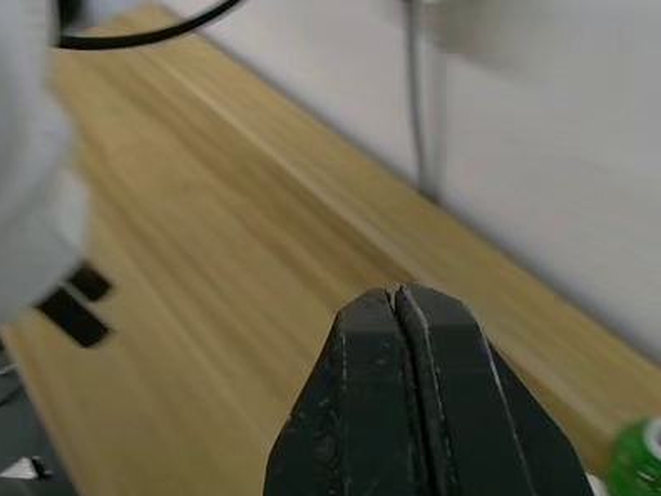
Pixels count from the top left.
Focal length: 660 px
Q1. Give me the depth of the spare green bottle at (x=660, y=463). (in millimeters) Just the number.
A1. 297

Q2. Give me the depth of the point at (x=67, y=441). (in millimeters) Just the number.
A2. 398

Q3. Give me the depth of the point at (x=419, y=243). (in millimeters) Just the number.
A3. 461

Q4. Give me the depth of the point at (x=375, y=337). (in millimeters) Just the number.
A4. 78

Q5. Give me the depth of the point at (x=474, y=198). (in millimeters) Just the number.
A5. 475

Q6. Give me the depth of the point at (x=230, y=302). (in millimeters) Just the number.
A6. 451

